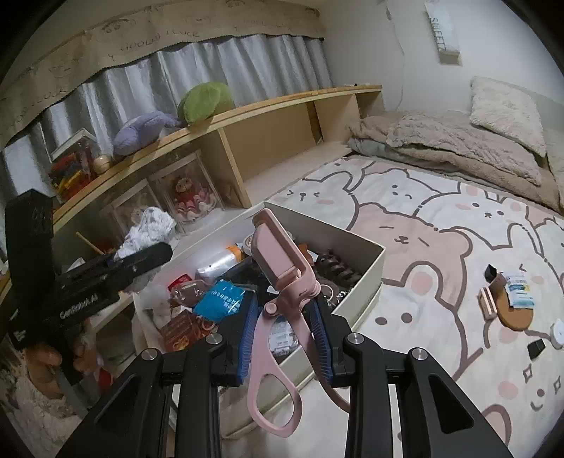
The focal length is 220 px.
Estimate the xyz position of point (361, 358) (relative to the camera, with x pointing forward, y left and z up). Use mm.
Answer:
(64, -27, -40)

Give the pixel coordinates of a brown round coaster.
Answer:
(516, 314)

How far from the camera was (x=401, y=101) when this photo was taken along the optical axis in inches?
35.47

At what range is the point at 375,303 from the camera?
32.5 cm

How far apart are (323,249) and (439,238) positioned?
288 mm

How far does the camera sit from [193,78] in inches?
23.92

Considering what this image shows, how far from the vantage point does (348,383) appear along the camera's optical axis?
0.06 meters

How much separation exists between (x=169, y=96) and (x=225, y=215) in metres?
0.52

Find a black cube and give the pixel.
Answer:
(536, 349)

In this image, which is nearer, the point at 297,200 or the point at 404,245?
the point at 404,245

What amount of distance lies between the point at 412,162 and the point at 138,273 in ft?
2.83

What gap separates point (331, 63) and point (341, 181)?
0.99 m

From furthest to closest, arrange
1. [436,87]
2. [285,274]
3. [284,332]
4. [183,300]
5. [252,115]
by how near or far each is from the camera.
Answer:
[436,87] → [252,115] → [183,300] → [284,332] → [285,274]

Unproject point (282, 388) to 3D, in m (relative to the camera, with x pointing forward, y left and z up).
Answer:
(0.199, 0.002, -0.159)

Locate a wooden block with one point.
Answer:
(488,303)

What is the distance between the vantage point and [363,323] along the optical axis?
1.008ft

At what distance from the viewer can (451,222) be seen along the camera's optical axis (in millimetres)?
424

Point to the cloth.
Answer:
(150, 227)

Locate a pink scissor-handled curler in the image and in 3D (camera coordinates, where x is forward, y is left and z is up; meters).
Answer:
[279,254], at (0.103, 0.002, -0.005)

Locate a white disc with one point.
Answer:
(557, 331)

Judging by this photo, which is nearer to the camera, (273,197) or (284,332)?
(284,332)

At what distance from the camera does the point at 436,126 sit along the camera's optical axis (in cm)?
57.4

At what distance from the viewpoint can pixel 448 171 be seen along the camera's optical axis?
0.58 m
